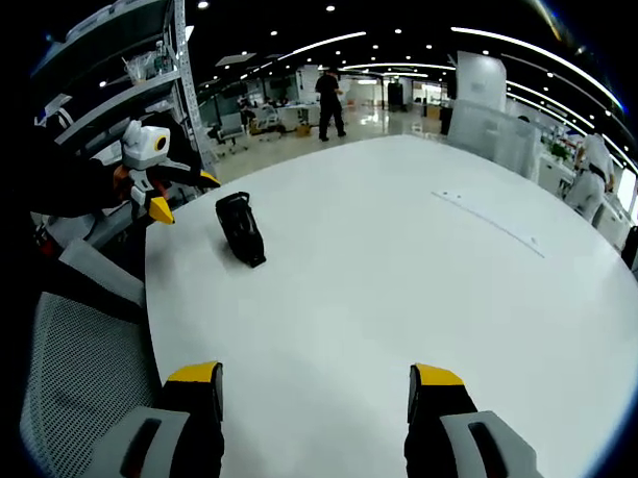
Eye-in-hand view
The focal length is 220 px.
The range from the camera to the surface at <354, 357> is 19 cm.
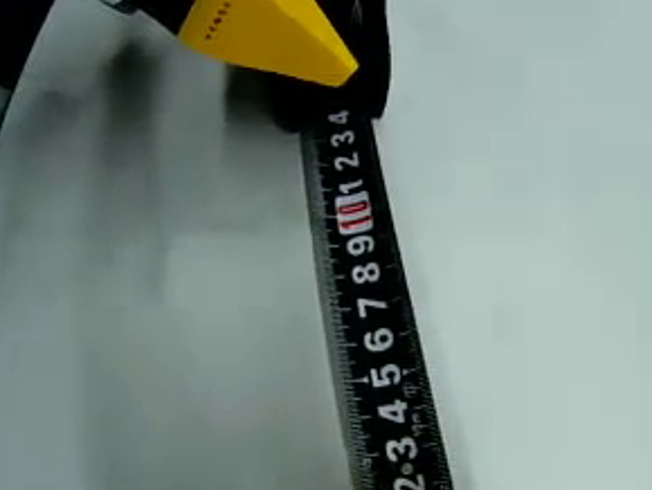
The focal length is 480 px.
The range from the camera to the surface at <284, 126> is 18 cm.
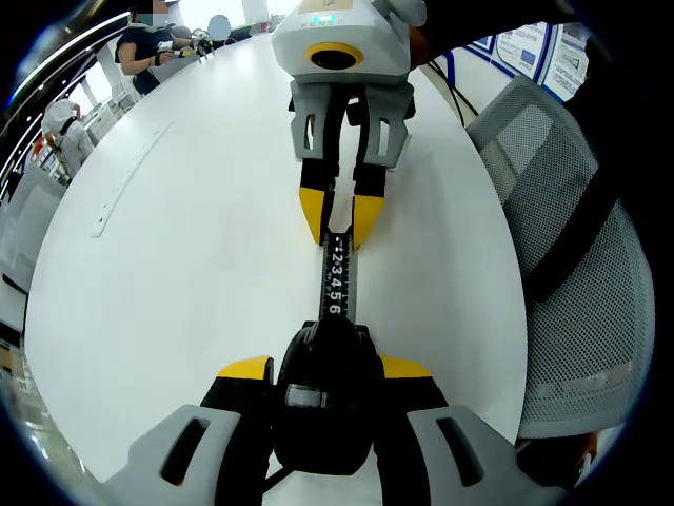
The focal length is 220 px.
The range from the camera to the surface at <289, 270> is 19 cm.
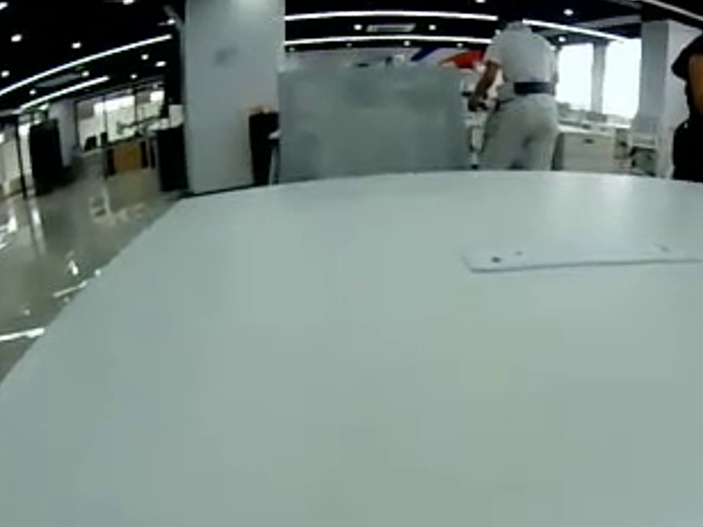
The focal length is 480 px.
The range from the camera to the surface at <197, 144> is 482 cm.
